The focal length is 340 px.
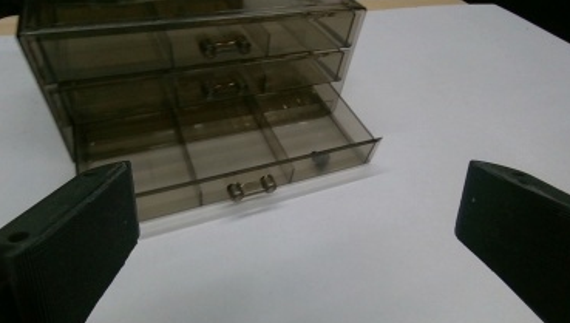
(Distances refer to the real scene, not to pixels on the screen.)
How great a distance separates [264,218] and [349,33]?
0.17 meters

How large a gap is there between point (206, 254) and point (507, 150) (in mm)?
310

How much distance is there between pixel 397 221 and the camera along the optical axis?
0.851ft

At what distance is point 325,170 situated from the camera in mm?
276

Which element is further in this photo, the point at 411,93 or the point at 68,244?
the point at 411,93

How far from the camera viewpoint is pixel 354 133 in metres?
0.30

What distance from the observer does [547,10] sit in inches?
31.73

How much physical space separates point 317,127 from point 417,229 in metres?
0.13

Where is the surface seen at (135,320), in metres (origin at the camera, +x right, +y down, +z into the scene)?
(-0.085, 0.090, 0.183)

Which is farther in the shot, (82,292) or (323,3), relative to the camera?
(323,3)

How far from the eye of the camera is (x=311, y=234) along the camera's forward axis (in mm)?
240

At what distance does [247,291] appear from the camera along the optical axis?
204mm

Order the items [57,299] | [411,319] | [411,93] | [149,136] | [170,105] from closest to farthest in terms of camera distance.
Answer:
[57,299]
[411,319]
[170,105]
[149,136]
[411,93]

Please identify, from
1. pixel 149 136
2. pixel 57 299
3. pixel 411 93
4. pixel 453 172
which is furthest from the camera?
pixel 411 93

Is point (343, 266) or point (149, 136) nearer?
point (343, 266)

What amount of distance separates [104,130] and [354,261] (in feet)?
0.74

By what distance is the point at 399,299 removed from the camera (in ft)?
0.71

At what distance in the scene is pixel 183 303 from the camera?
0.19m

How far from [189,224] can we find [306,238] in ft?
0.27

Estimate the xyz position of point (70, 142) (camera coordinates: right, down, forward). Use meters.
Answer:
(-0.153, -0.013, 0.233)

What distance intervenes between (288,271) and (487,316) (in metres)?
0.13

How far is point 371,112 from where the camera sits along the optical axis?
0.35 m

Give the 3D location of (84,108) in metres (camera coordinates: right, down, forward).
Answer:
(-0.136, -0.036, 0.224)
